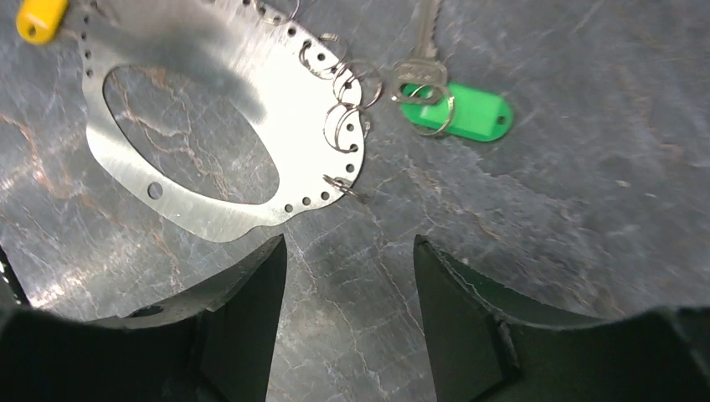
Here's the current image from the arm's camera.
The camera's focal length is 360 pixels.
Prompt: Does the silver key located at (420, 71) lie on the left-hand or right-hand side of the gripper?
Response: I'm going with right.

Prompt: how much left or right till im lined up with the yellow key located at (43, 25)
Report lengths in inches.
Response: 6.5 in to the left.

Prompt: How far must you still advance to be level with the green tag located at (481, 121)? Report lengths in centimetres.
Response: Approx. 4.5 cm.

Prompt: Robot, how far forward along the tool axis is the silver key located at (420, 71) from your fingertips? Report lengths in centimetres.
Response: Looks like 6.8 cm.

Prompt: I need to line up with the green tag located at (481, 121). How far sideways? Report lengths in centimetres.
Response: 5.7 cm to the right to line up with the green tag located at (481, 121).

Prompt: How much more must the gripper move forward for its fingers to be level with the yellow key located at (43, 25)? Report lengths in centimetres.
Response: Approx. 11.4 cm.

